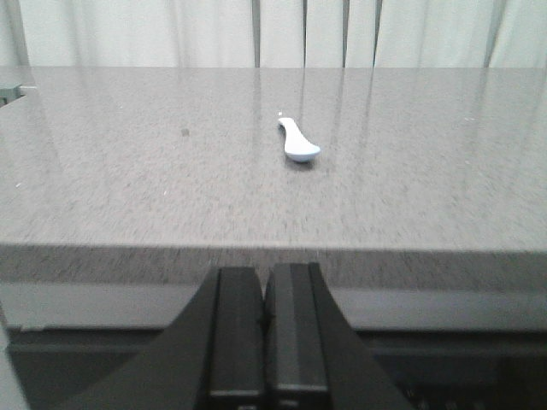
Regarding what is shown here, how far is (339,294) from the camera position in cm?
33.2

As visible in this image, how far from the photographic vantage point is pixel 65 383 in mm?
372

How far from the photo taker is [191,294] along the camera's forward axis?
0.333m

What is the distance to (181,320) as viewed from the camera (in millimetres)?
89

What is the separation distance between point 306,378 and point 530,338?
1.194 ft

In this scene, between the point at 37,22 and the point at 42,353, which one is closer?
the point at 42,353

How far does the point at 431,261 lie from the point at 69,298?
0.282 meters

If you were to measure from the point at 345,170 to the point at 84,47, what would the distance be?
713 mm

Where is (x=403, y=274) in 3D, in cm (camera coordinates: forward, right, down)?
(32.1, 10.6, 6.6)

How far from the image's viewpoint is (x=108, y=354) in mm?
354

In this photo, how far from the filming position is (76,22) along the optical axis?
878 mm

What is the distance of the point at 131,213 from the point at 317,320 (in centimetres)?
29.1

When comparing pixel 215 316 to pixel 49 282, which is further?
pixel 49 282

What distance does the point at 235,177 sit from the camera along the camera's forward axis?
1.361 ft

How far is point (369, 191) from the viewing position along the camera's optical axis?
15.29 inches

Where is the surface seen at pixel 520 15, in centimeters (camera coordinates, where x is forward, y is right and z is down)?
(82.2, 49.7, -33.4)

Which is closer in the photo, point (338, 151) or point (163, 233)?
point (163, 233)

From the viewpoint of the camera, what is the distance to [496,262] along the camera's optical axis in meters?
0.313

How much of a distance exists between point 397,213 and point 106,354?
0.883ft

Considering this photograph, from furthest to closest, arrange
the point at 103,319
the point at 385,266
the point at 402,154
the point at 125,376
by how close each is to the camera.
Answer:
the point at 402,154 → the point at 103,319 → the point at 385,266 → the point at 125,376

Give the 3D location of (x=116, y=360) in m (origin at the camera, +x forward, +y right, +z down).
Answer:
(0.355, -0.122, 0.144)

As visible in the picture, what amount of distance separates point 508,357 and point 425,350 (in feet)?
0.226

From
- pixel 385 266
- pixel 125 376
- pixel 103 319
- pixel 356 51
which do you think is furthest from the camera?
pixel 356 51
